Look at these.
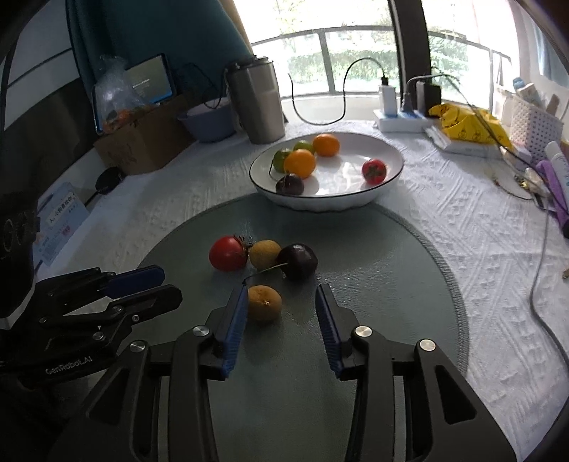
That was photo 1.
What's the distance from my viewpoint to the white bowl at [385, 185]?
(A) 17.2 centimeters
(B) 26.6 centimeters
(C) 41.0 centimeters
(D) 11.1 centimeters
(A)
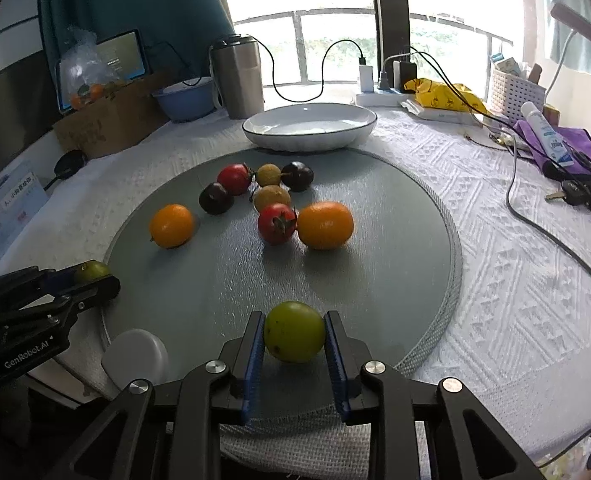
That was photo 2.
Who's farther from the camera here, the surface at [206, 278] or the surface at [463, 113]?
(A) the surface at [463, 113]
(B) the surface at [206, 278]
(A)
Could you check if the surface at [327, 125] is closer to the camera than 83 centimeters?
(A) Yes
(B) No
(A)
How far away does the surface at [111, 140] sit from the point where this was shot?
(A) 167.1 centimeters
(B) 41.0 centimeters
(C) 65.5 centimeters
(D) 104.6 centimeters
(B)
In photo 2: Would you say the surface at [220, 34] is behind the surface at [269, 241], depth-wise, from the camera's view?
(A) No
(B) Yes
(B)
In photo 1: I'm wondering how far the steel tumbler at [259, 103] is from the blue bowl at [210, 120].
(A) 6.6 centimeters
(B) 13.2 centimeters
(B)
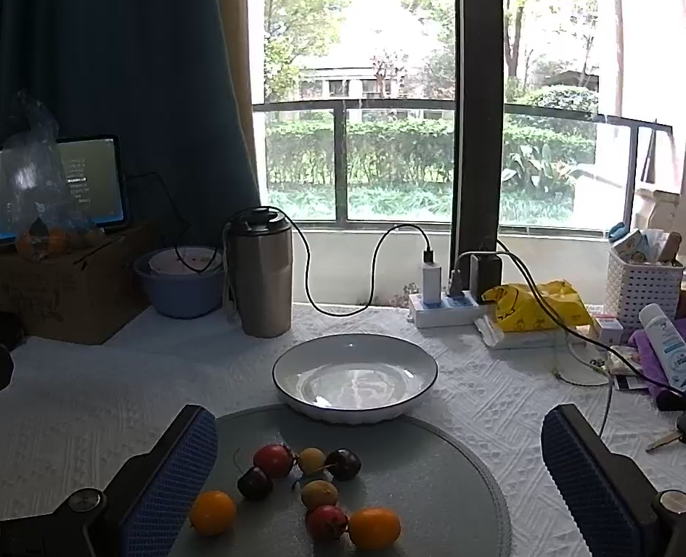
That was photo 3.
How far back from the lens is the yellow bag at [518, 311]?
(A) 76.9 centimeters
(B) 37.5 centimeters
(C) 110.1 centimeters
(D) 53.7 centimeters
(D)
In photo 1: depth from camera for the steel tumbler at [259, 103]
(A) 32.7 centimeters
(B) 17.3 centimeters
(A)
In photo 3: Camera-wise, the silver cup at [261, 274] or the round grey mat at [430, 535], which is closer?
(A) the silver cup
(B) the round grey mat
(B)
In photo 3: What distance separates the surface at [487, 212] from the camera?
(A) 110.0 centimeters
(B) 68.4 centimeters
(B)
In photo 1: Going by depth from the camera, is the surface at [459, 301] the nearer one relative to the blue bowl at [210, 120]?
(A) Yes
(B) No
(A)
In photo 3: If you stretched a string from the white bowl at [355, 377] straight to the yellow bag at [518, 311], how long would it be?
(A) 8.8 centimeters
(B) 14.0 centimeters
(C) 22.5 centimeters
(C)
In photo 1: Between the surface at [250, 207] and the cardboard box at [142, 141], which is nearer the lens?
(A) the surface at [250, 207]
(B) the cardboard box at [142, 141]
(A)
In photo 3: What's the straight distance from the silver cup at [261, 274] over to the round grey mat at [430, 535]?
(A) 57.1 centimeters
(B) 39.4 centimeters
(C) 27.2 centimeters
(B)
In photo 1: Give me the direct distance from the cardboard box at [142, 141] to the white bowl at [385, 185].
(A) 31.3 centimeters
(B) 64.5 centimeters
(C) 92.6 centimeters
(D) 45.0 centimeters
(D)
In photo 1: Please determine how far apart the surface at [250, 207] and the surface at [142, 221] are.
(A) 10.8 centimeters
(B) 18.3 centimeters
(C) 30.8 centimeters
(B)
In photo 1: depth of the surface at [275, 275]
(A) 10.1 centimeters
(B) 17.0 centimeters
(B)
